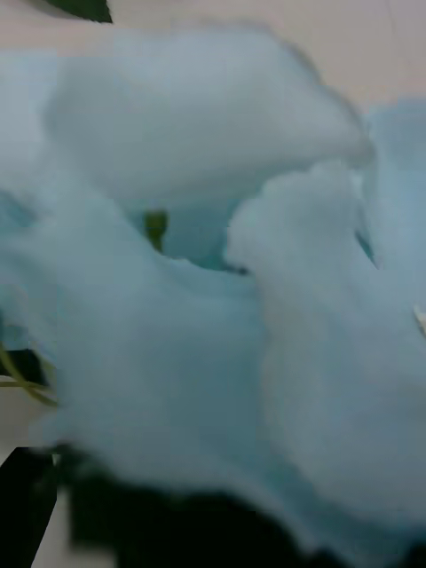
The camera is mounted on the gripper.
[request] How far is the spot at column 405, row 19 from me, looking through this camera? [metres]
[reply] The spot at column 405, row 19 sits about 0.205 meters away.
[request] Could you tell me how far apart the spot at column 335, row 10 and the spot at column 280, row 29 really are? [metres]
[reply] 0.039 meters
[request] How far away from the viewer does the spot at column 162, row 18 sit? [metres]
[reply] It's 0.175 meters away.
[request] From the spot at column 118, row 12, how far is the spot at column 405, row 19? [metres]
[reply] ~0.166 meters
[request] i need the depth for the spot at column 118, row 12
[metres]
[reply] 0.171 meters.
[request] In three-dimensional space, how far apart are the spot at column 367, row 98 and the spot at column 385, row 35? [metres]
[reply] Best guess: 0.048 meters.
